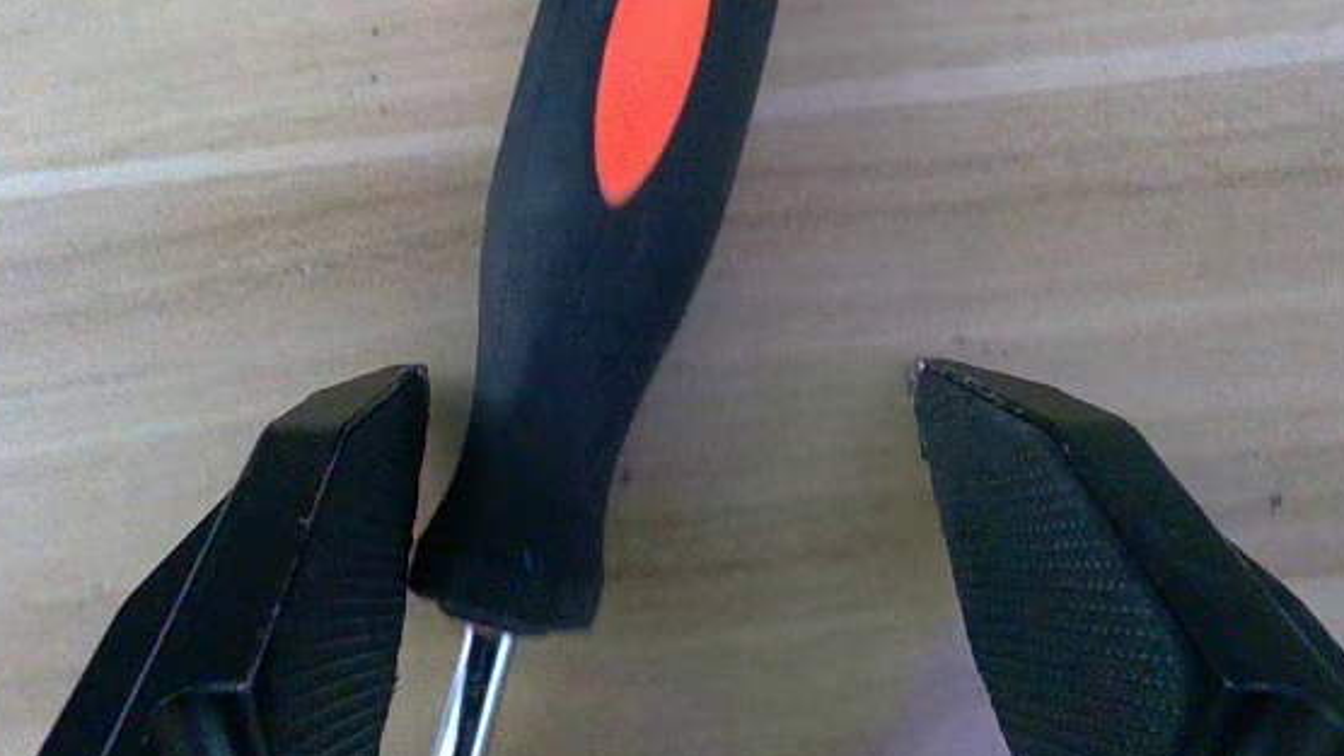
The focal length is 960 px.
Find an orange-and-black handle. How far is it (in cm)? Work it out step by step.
Pixel: (636, 90)
Edges: (494, 178), (713, 236)
Size in pixels = sqrt((713 - 494)^2 + (236 - 178)^2) = 227 px
True size ≈ 2.3 cm
Depth = focal length * true size / size in pixels = 960 * 2.3 / 227 = 9.7 cm
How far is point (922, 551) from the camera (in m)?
0.103
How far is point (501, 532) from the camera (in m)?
0.090
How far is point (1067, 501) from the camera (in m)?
0.073
